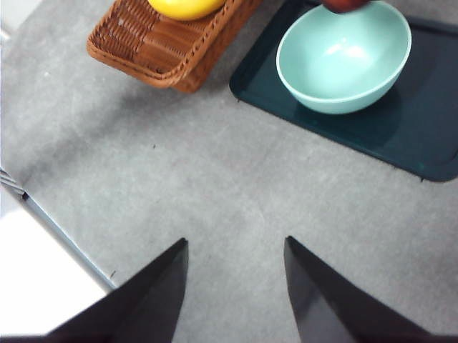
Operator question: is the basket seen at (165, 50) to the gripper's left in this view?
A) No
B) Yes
B)

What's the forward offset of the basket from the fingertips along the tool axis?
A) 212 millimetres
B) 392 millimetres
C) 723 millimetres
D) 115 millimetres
B)

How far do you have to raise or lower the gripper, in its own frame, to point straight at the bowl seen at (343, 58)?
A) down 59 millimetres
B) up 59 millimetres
B)

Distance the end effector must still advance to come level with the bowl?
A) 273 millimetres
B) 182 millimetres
A)

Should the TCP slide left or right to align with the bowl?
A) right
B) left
A)

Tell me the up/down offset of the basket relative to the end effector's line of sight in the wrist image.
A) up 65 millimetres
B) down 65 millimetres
A)

